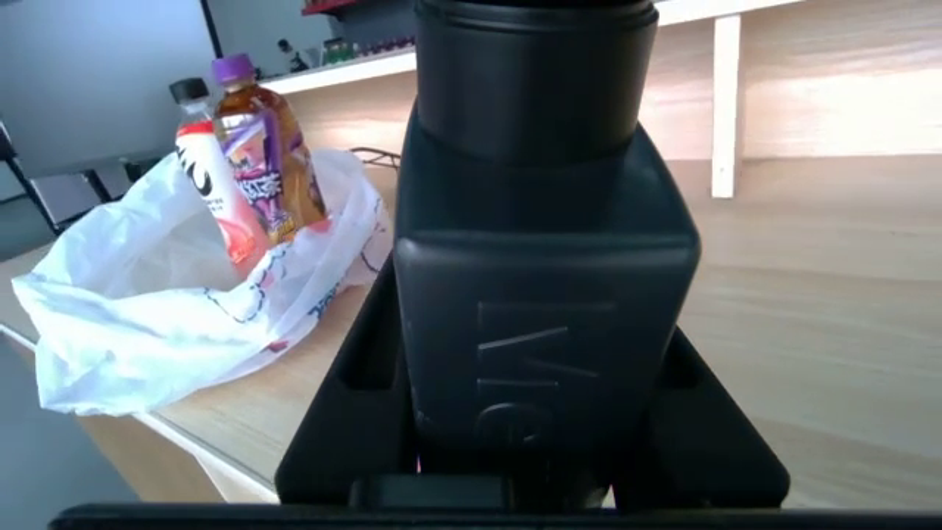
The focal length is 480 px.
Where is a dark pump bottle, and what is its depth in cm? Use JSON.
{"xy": [548, 251], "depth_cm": 5.2}
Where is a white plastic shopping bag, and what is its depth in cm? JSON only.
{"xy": [155, 329], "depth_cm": 36.3}
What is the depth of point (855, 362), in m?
0.26
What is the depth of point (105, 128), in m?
0.91
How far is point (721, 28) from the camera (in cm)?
38.2
